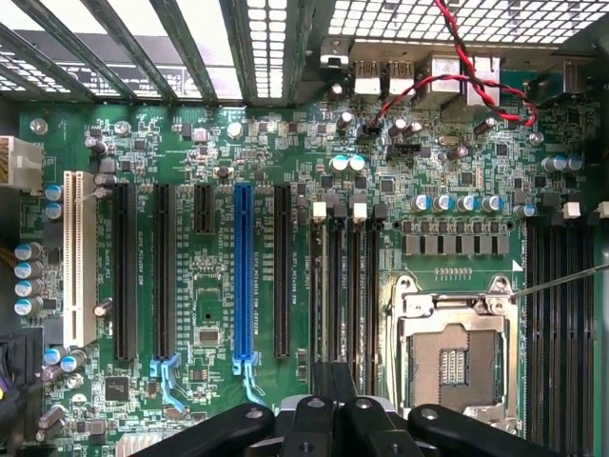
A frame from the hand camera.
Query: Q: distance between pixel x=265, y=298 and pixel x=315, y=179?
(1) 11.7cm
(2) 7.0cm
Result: 2
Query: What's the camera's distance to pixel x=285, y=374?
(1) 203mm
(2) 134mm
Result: 1
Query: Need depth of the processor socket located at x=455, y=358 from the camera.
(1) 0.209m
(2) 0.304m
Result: 1
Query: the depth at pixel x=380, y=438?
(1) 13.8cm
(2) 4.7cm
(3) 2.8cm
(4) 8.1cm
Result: 4
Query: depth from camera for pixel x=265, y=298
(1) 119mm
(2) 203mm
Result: 2
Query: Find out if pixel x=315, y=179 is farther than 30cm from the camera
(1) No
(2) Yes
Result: 1
